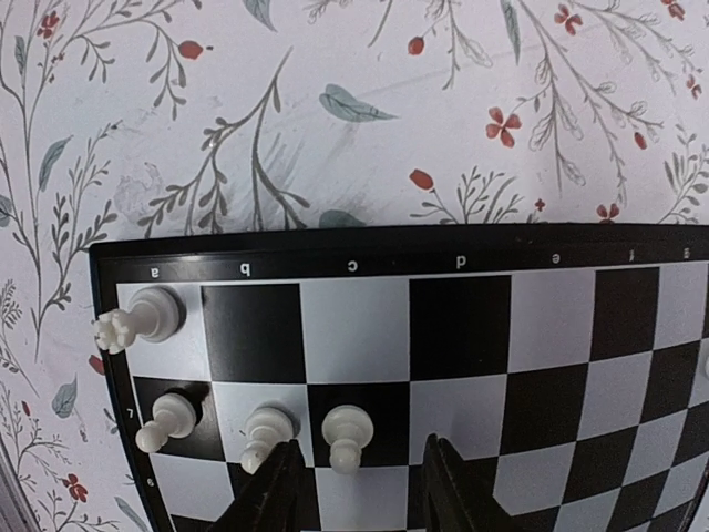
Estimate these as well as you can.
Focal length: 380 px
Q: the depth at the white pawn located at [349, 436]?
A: 0.102 meters
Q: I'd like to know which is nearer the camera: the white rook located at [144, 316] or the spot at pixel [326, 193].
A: the white rook located at [144, 316]
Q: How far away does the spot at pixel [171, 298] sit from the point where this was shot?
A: 0.108 meters
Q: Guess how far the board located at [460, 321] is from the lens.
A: 0.108 meters
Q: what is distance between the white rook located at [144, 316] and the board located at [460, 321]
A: 0.093 meters
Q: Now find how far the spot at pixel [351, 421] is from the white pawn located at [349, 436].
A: 0.005 meters
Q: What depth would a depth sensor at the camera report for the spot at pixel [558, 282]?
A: 0.107 meters
